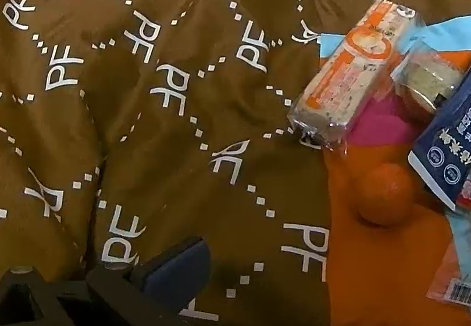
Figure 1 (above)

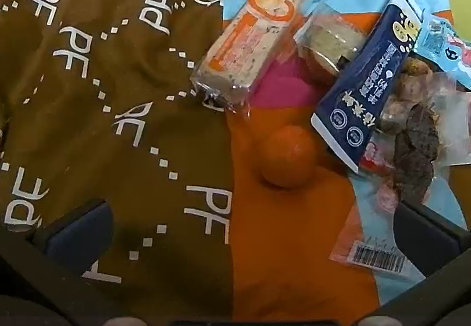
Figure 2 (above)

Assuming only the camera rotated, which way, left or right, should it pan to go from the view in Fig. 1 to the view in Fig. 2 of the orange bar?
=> right
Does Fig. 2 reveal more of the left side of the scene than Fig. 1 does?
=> no
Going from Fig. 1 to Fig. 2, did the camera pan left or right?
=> right
